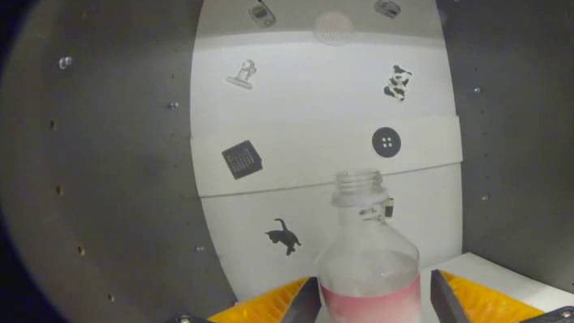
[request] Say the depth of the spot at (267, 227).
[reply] The depth of the spot at (267, 227) is 327 millimetres.
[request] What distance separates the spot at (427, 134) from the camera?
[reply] Seen from the camera, the spot at (427, 134) lies at a depth of 312 millimetres.
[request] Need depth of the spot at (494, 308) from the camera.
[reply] Looking through the camera, the spot at (494, 308) is about 71 millimetres away.
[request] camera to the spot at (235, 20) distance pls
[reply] As far as I can tell, the spot at (235, 20) is 310 millimetres from the camera.
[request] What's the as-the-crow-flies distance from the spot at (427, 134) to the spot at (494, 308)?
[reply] In the real scene, the spot at (427, 134) and the spot at (494, 308) are separated by 290 millimetres, point to point.
